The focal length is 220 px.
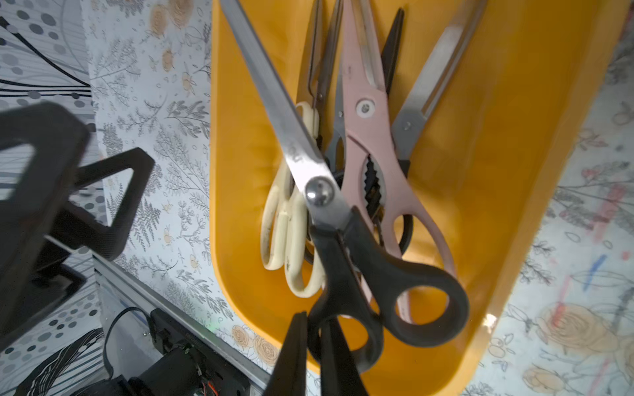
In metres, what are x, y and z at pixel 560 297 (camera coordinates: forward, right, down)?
(0.128, 0.142, 0.054)

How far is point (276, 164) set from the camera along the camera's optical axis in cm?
19.2

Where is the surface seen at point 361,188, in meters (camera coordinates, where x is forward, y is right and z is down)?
(0.132, 0.029, -0.005)

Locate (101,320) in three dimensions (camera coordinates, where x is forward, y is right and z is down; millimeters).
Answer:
(486, -467, 252)

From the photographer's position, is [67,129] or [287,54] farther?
[287,54]

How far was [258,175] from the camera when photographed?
7.01 inches

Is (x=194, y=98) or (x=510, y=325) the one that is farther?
(x=194, y=98)

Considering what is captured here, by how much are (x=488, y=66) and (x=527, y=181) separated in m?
0.076

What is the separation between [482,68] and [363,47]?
67 millimetres

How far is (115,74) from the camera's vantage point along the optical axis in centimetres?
29.6

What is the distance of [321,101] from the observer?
0.158 meters

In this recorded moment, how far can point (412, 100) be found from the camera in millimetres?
129

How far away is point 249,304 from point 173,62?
248 mm

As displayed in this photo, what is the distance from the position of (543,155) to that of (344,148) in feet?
0.313

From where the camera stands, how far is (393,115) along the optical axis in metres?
0.148

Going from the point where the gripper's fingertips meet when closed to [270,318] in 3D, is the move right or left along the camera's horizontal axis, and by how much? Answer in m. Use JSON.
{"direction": "left", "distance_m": 0.032}

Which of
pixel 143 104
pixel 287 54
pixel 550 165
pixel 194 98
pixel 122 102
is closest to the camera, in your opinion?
pixel 550 165

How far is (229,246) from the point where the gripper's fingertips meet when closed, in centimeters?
9.8

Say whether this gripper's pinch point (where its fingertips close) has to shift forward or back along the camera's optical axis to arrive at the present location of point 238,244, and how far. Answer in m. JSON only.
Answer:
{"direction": "forward", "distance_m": 0.079}

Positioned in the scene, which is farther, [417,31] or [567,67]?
[417,31]

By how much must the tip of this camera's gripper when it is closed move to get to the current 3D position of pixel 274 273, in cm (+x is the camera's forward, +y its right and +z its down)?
(9.8, -3.5, 1.1)

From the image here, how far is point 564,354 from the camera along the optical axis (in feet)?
0.431

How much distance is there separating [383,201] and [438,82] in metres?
0.070

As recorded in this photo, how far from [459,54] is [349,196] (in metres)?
0.096

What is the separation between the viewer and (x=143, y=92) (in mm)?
275

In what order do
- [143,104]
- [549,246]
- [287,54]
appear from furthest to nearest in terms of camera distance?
[143,104], [287,54], [549,246]

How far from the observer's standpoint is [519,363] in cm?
14.3
